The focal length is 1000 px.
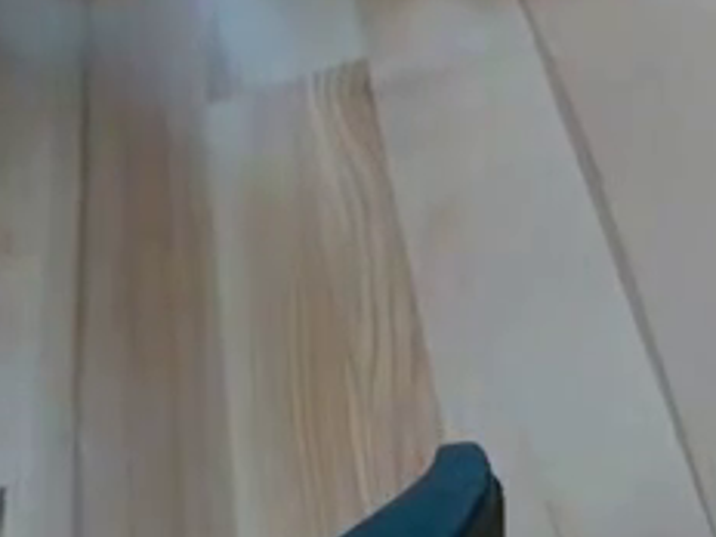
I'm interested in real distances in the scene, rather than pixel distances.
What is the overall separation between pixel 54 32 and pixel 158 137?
0.218 feet

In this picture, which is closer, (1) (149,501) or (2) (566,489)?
(2) (566,489)

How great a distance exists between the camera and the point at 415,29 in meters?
0.279

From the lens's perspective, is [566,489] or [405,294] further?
[405,294]

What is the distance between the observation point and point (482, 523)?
8.8 cm

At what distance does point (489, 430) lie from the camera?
0.197 meters

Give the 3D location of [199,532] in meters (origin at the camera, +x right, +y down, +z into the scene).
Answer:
(-0.030, 0.052, 0.206)

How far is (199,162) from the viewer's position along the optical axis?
0.272 m

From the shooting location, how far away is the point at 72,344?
0.813ft

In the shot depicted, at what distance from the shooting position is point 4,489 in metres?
0.228

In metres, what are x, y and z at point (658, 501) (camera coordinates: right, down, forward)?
(0.055, 0.043, 0.176)

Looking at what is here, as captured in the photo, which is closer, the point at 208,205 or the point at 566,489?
the point at 566,489

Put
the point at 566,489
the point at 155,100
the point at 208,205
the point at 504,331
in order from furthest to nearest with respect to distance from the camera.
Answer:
the point at 155,100, the point at 208,205, the point at 504,331, the point at 566,489

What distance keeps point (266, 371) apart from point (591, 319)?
0.232 feet

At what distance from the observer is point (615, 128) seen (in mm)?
234

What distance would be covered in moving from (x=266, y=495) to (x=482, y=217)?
0.254 ft

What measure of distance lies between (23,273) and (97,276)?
21 millimetres

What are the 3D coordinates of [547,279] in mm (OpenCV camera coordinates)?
(41, 2, 215)

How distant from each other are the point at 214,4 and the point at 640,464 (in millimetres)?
196

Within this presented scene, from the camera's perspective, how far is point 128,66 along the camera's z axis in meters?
0.306

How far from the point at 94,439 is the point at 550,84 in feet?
0.439

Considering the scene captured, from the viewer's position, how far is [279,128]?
0.271 metres

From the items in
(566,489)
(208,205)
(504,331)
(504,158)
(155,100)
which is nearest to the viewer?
(566,489)
